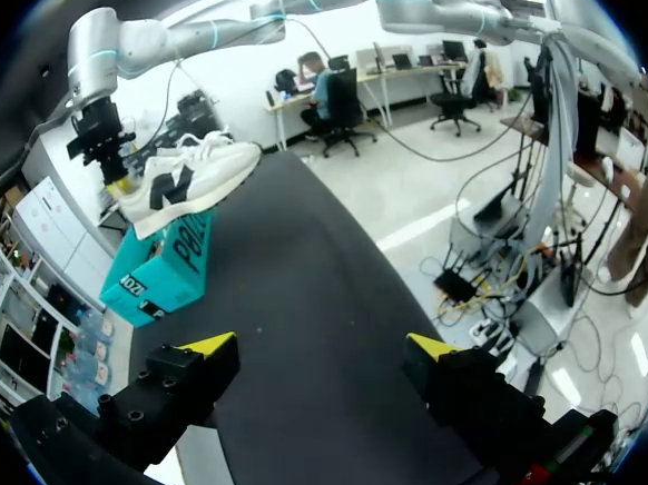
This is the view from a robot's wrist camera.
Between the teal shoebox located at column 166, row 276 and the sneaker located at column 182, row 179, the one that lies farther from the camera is the teal shoebox.
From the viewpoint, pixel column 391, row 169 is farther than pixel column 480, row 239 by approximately 122 cm.
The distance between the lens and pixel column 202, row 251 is 58 cm.
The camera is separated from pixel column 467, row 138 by 218 cm.
